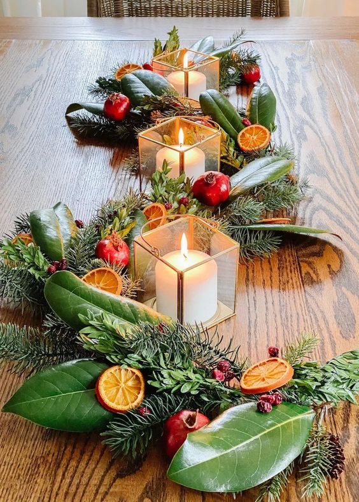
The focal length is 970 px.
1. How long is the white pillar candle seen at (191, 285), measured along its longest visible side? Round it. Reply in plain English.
Best guess, 5 in.
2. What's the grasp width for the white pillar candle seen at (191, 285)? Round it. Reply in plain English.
3 in
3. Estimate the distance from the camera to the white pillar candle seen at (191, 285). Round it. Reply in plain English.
Somewhere near 48 in.
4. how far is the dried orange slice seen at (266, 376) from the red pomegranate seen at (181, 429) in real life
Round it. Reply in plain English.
It's about 5 in.
